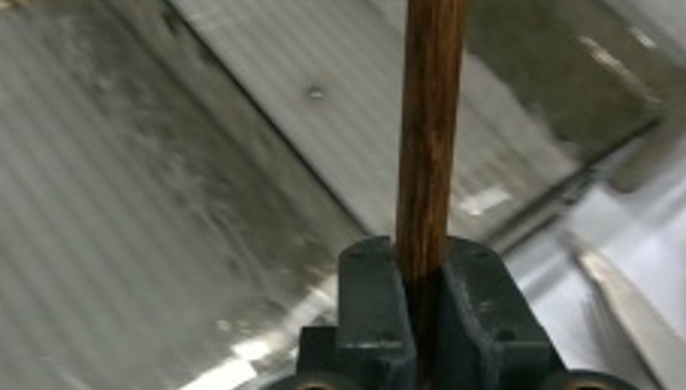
> Need depth of the point at column 170, row 161 from the camera.
Approx. 299 millimeters
> How far back from the lens is the point at column 379, row 337?
Approx. 77 millimeters
> So is the point at column 213, row 219 further from the camera than 500 millimeters, would you say?
Nope
> Going by depth from the camera, is the point at column 439, row 71 the nearer one relative to the point at column 602, row 243?
Yep
> Is the point at column 524, row 349 farther from the camera than the point at column 86, row 325, or is it the other way around?
The point at column 86, row 325
> How far apart are the point at column 86, row 325 and the point at column 602, row 243 in real space, point to point?
Approx. 245 millimeters
> what is distance between the point at column 439, row 71 and the point at column 524, row 349
Approx. 36 millimeters
